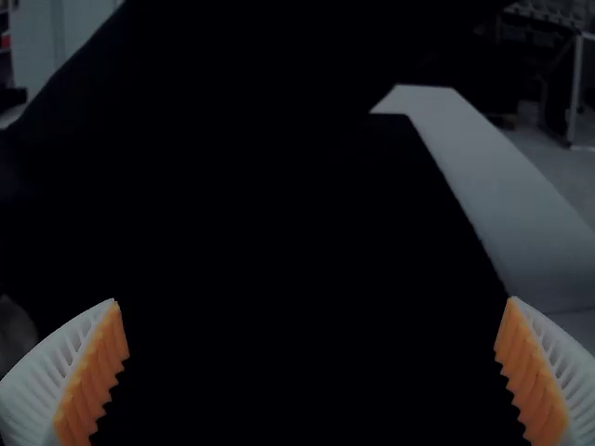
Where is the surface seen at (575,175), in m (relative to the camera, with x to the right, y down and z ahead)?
(1.537, -0.327, 2.523)

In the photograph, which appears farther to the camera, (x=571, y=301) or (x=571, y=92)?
(x=571, y=92)

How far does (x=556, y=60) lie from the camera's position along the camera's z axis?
9.025 feet

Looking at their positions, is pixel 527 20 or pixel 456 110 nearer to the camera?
pixel 456 110

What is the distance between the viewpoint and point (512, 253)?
0.505 metres

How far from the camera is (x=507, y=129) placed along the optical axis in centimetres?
308.9

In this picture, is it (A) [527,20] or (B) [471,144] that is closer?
(B) [471,144]

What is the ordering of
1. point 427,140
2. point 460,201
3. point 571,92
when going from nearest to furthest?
point 460,201 < point 427,140 < point 571,92

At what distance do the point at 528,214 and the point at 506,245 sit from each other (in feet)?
0.308

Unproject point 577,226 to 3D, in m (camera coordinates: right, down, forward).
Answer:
(0.342, -0.008, 0.559)

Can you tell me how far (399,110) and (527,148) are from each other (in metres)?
2.250

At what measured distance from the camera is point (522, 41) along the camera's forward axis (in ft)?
10.906

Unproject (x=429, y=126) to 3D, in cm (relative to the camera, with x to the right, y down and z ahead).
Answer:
(21.4, -18.1, 84.1)

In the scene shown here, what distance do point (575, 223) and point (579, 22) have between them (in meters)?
3.665

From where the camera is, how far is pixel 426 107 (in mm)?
941

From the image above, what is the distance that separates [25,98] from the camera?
105.2cm

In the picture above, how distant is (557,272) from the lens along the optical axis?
474mm

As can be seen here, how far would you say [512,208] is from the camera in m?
0.592

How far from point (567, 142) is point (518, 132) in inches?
14.60

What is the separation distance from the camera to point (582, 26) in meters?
3.227

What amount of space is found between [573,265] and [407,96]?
614 millimetres

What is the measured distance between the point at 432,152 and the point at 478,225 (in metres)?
0.216

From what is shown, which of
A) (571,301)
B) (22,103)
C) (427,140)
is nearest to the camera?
(571,301)
